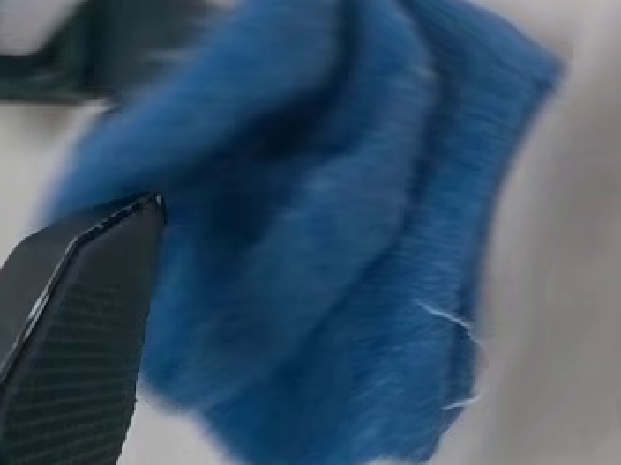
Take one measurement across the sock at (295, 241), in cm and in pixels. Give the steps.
Real size ≈ 8.6 cm
Opposite edges: (180, 407), (463, 0)
Apparent size = √((463 - 180)² + (407 - 0)²) = 496 px
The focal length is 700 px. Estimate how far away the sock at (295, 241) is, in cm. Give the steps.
Depth = focal length × real size / apparent size = 700 × 8.6 / 496 = 12.1 cm
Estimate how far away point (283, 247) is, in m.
0.111
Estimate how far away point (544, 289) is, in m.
0.120
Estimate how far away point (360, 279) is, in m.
0.120
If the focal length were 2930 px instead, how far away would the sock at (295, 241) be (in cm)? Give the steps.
Depth = focal length × real size / apparent size = 2930 × 8.6 / 496 = 50.8 cm
